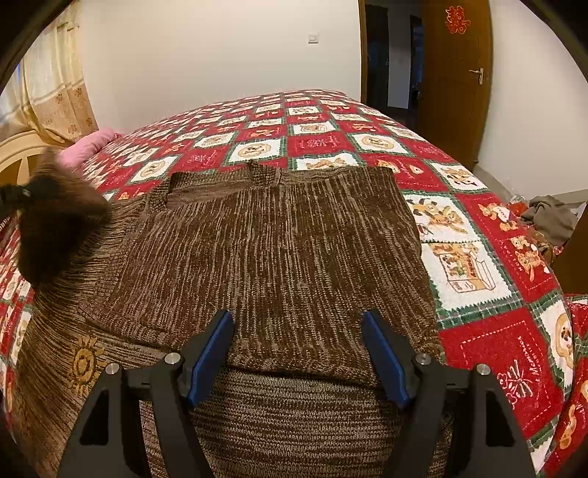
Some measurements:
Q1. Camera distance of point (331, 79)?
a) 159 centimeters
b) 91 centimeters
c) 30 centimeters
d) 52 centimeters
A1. a

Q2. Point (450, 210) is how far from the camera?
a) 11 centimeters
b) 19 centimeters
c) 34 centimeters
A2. b

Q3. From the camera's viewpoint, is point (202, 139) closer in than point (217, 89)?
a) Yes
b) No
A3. a

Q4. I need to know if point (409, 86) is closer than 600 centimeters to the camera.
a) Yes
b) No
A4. a

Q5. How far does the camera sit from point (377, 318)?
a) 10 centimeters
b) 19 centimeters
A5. a

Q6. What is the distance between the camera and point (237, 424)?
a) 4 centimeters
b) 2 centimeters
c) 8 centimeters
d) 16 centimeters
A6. c

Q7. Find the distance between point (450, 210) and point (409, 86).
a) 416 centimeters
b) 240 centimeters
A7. a

